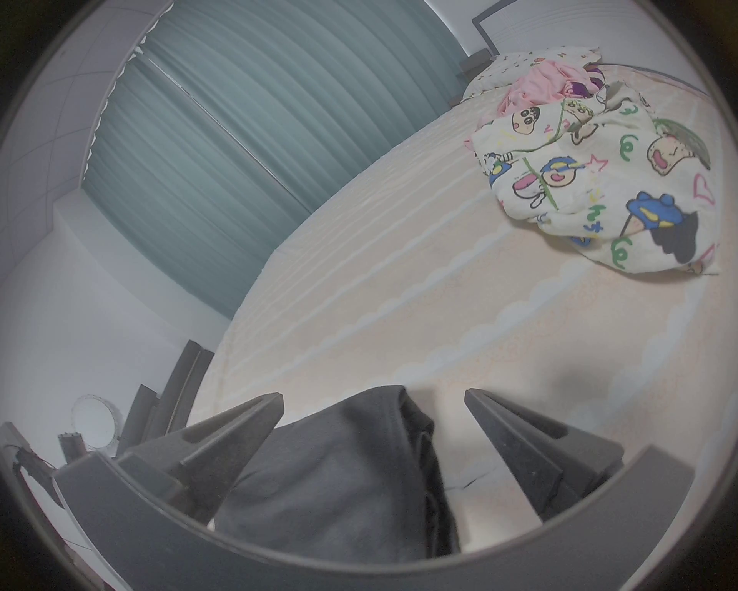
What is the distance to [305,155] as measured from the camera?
1.18 meters

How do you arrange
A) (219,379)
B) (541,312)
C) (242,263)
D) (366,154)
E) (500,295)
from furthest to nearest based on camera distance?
(242,263), (366,154), (219,379), (500,295), (541,312)

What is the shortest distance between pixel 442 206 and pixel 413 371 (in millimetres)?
215

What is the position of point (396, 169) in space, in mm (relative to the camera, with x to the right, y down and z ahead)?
(84, -376, 530)

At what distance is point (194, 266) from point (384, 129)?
2.10m

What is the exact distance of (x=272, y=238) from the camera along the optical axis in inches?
60.96

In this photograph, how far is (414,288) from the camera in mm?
190

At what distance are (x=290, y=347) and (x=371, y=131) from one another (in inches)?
57.48

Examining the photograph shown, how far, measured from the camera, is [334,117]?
1035mm

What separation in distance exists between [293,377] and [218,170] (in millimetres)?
1747

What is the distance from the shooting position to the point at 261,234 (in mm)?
1523

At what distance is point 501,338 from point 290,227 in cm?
167.2

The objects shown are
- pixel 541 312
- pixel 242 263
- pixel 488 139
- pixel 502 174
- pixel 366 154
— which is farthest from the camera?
pixel 242 263

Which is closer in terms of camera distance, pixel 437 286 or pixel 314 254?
pixel 437 286

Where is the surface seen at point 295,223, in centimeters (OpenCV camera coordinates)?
(-58.2, -57.9, 148.8)

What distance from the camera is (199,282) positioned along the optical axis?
171.5 centimetres

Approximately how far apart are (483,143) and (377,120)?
132.6 centimetres

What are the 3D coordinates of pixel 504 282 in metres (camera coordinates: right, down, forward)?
(0.100, -0.010, 0.130)

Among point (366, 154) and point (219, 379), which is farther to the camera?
point (366, 154)

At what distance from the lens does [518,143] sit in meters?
0.15

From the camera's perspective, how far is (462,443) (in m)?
0.09

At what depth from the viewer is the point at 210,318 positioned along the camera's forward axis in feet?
6.09

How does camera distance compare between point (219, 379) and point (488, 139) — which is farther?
point (219, 379)
